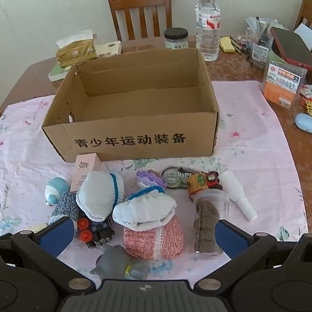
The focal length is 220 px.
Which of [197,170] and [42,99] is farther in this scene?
[42,99]

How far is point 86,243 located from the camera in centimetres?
29.4

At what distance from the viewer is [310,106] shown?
43.5 centimetres

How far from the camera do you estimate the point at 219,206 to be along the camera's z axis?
28.8cm

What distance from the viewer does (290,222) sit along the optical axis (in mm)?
295

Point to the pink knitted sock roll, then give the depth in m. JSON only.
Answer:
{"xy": [152, 239], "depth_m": 0.278}

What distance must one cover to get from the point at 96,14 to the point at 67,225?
1.48 metres

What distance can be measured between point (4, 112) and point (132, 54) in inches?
17.87

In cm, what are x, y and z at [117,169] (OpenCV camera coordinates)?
(-6.9, 2.4, 39.4)

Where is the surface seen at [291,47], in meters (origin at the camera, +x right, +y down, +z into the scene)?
(0.272, -0.221, 0.341)

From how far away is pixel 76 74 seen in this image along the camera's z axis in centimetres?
47.2

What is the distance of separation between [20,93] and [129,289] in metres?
0.78

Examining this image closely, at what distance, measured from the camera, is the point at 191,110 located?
1.526ft

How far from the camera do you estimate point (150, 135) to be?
1.146 feet

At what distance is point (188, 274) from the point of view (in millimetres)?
273

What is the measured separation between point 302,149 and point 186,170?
25.0cm

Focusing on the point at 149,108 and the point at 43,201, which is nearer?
the point at 43,201

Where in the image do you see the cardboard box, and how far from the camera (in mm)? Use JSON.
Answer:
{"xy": [135, 141], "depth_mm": 361}

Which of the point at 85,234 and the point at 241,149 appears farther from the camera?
the point at 241,149
